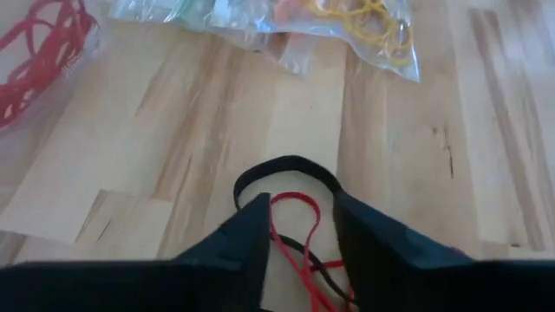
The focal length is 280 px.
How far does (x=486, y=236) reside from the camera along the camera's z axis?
0.164 meters

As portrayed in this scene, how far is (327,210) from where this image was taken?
0.164 m

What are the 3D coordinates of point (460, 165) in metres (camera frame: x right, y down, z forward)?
(0.119, 0.004, 0.183)

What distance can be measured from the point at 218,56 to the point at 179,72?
3.1 centimetres

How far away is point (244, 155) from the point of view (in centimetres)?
17.5

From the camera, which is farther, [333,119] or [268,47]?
[268,47]

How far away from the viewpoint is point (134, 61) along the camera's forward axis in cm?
20.1

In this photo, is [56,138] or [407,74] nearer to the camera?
[56,138]

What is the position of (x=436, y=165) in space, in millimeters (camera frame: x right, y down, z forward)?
(102, 5, 181)

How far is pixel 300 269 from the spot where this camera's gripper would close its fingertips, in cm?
5.6

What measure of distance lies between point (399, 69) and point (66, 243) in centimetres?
24.3

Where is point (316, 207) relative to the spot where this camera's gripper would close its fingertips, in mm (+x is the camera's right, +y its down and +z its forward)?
(12, 9, 54)

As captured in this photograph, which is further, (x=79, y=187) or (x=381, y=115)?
(x=381, y=115)

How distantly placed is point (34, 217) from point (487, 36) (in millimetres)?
352

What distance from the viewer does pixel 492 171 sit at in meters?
0.183

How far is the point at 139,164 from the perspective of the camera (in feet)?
0.552

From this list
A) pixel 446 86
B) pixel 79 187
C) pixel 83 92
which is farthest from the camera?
pixel 446 86

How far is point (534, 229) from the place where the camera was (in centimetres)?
16.7

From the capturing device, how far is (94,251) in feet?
0.479

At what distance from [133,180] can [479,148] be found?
0.734 feet

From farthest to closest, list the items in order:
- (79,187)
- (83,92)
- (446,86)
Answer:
(446,86) > (83,92) > (79,187)

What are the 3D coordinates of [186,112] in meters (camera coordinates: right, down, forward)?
(-0.061, -0.031, 0.186)

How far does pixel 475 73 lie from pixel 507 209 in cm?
11.0

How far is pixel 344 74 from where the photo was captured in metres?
0.209

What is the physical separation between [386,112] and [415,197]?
2.45 inches

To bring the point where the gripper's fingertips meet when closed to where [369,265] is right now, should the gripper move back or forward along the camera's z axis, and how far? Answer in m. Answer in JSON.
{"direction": "back", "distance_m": 0.036}

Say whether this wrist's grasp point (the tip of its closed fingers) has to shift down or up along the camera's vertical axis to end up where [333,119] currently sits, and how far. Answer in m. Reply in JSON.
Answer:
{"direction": "up", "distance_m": 0.046}
